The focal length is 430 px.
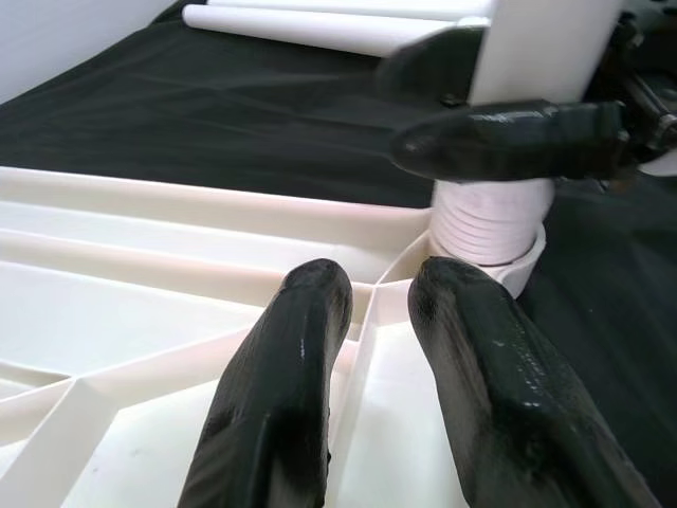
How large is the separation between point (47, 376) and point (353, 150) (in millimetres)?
228

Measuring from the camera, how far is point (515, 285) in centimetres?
21.4

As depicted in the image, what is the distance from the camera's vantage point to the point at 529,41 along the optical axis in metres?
0.140

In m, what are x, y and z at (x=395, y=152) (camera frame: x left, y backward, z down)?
(-0.021, -0.164, -0.038)

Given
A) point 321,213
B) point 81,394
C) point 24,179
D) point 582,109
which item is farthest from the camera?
point 24,179

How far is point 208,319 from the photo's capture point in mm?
215

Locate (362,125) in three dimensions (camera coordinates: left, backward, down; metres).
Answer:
(-0.017, -0.332, -0.098)

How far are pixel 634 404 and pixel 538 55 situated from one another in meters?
0.144

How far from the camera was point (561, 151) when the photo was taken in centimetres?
14.3

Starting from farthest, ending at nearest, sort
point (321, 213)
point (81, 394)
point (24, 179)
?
point (24, 179) → point (321, 213) → point (81, 394)

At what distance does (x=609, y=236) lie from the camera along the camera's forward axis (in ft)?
0.744

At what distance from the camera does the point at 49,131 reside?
0.405 meters

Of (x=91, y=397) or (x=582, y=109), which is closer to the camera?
(x=582, y=109)

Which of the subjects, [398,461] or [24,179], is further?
[24,179]

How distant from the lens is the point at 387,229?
22.9 centimetres

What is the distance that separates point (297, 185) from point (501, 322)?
0.238m

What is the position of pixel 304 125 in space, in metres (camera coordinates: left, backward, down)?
(0.028, -0.344, -0.102)

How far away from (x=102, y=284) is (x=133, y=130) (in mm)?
189

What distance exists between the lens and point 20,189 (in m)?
0.298

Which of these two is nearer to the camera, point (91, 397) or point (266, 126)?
point (91, 397)

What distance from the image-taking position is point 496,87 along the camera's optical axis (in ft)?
0.510

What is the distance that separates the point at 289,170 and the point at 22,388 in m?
0.197

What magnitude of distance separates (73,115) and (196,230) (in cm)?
27.0
